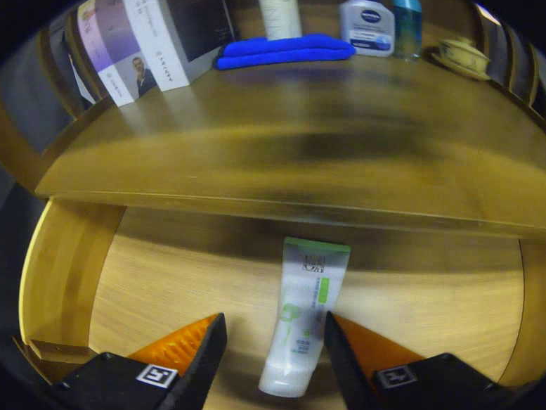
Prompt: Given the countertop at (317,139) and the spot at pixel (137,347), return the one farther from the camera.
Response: The spot at pixel (137,347) sits farther back.

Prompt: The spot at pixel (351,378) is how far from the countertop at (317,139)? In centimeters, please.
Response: roughly 12.3 centimeters

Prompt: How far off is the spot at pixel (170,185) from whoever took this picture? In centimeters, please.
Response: Somewhere near 9.9 centimeters.

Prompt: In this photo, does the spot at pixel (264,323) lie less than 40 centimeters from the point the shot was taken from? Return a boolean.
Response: True

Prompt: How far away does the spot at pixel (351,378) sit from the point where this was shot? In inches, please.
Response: It's roughly 2.5 inches from the lens.

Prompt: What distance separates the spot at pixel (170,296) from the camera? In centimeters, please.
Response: About 19.4 centimeters from the camera.

